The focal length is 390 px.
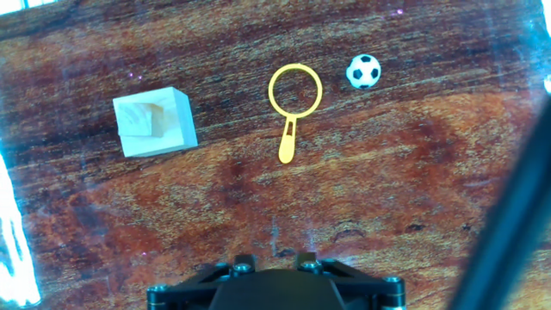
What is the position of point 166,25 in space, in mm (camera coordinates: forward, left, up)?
(426, 123, 148)

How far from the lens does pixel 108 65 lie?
429 millimetres

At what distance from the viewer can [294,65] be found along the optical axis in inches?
16.46

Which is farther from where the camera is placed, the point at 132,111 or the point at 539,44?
the point at 539,44

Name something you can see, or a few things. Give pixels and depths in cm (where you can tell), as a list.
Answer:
- pale wooden block [155,122]: 35.1 cm
- bubble ring [295,90]
- ball [364,71]: 38.9 cm

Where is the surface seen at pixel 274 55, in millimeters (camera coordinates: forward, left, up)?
(425, 5, 115)

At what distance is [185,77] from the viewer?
0.427 metres

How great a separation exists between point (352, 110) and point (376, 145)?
0.152 feet

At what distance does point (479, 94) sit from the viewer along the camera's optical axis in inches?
16.48

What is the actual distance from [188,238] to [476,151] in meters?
0.327

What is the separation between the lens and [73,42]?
430 mm

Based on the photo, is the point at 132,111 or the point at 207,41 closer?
the point at 132,111

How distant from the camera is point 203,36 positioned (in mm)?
426

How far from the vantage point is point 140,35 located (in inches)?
16.83

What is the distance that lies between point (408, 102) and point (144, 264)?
34.0 centimetres

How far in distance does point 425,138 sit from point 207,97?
0.241m

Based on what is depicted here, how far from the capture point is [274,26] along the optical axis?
1.389ft
